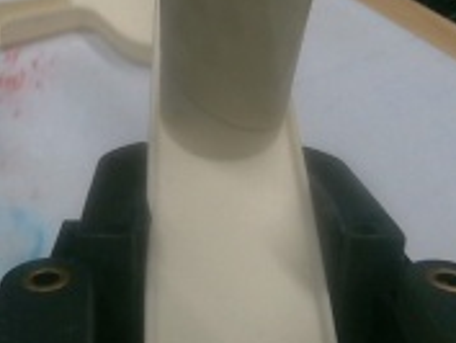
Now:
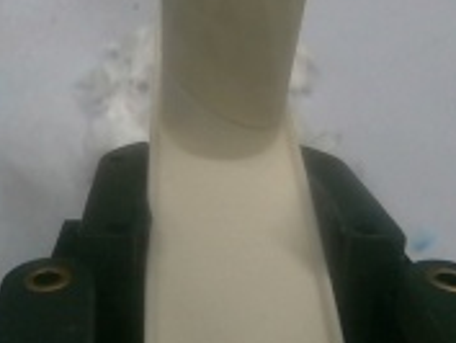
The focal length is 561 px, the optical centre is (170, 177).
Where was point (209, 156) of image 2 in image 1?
moved
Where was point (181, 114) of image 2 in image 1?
moved
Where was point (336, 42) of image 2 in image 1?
hidden
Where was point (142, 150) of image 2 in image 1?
on the gripper
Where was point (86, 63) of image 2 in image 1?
hidden
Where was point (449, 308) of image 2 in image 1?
on the gripper
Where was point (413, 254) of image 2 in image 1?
out of view
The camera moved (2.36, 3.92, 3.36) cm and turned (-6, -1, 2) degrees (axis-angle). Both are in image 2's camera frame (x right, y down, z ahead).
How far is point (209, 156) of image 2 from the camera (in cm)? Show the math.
Match in image 1: it moved, so can't triangulate
Depth by eye ~ 10.0 cm
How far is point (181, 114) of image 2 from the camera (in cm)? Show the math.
Match in image 1: it moved, so can't triangulate
Depth by eye ~ 10.3 cm
